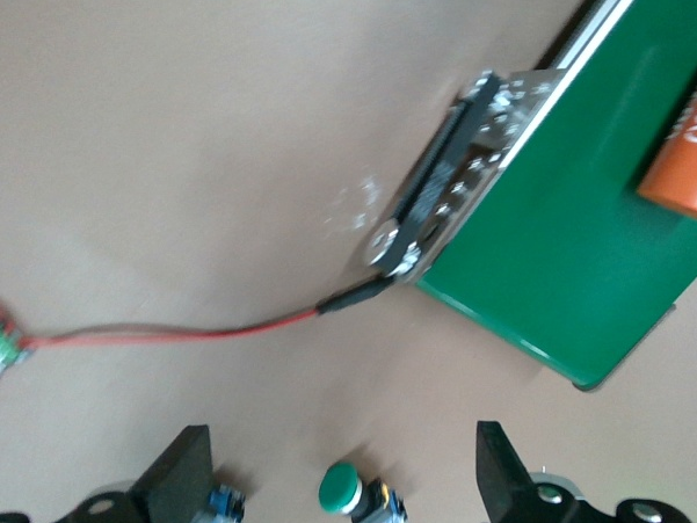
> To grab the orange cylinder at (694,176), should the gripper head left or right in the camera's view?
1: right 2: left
1
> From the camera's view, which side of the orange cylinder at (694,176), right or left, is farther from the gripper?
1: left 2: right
2
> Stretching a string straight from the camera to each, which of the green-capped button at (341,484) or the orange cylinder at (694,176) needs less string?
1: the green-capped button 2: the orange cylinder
2
